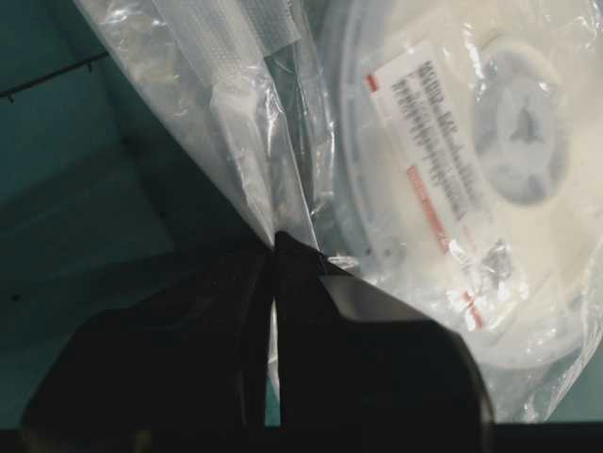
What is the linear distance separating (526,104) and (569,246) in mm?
59

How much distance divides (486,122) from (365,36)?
5.1 cm

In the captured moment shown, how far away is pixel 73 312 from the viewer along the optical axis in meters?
0.118

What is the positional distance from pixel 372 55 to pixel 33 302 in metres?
0.112

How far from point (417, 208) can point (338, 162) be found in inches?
1.18

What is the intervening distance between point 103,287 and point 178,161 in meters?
0.044

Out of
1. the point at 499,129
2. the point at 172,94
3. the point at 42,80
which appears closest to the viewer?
the point at 42,80

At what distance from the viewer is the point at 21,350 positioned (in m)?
0.113

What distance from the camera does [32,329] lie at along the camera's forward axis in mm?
114

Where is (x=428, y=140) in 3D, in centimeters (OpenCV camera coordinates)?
(4.2, -2.5, 18.2)

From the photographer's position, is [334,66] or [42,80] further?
[334,66]

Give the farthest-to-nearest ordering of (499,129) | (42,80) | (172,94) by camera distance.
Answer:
(499,129)
(172,94)
(42,80)

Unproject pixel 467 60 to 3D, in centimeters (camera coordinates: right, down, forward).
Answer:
(5.5, -5.0, 18.6)

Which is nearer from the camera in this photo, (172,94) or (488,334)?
(172,94)

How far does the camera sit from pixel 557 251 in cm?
21.7

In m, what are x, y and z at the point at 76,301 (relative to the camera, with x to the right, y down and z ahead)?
(-0.042, 0.016, 0.118)

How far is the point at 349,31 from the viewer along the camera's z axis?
0.552 ft

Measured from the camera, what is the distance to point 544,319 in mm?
215

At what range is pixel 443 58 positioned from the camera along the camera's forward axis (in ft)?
0.598

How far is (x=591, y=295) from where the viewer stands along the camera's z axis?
230 mm

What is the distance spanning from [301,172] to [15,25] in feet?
0.263

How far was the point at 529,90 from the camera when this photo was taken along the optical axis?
199 millimetres

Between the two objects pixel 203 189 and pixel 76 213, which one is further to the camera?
pixel 203 189
